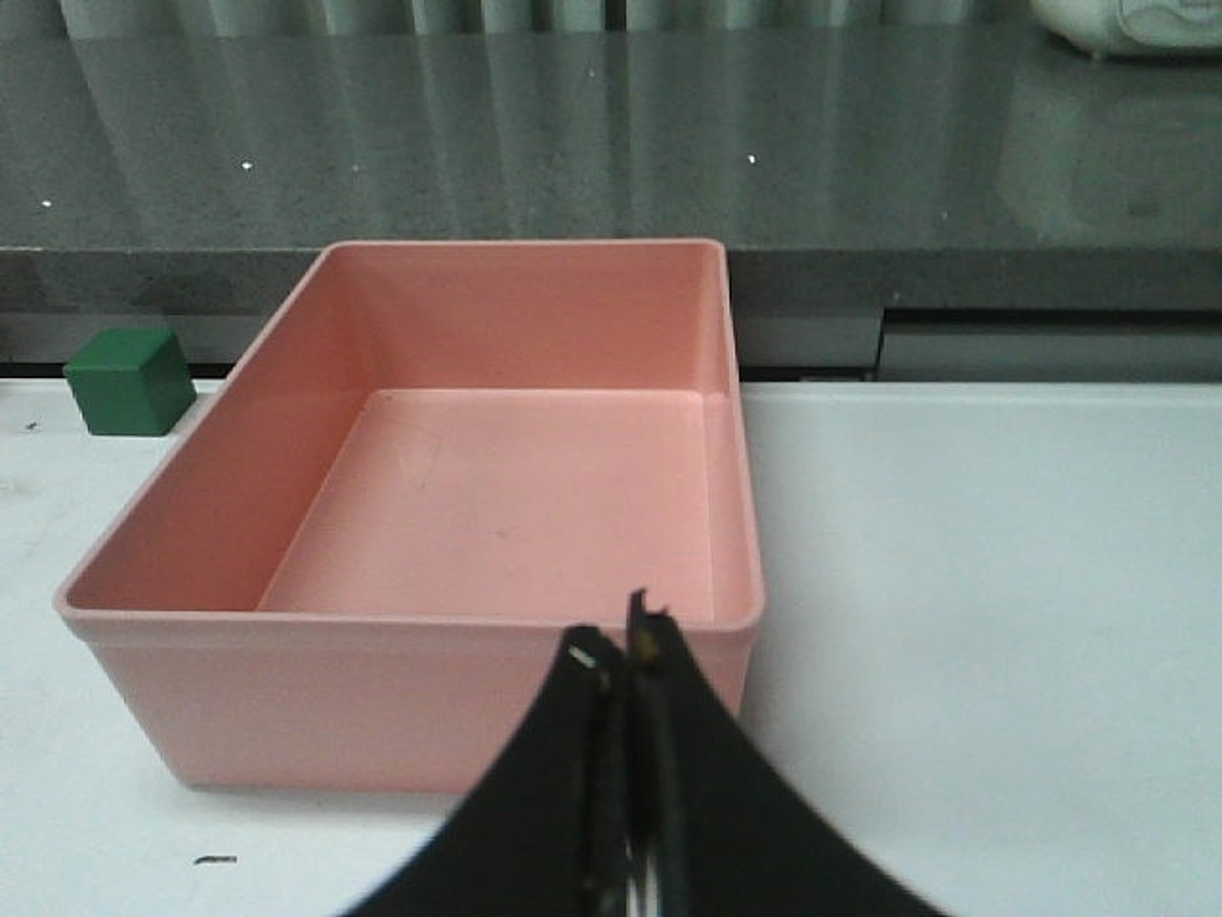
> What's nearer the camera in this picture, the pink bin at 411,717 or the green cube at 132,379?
the pink bin
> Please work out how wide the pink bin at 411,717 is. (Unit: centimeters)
23.9 cm
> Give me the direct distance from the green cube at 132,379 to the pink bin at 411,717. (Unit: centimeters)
33.9 cm
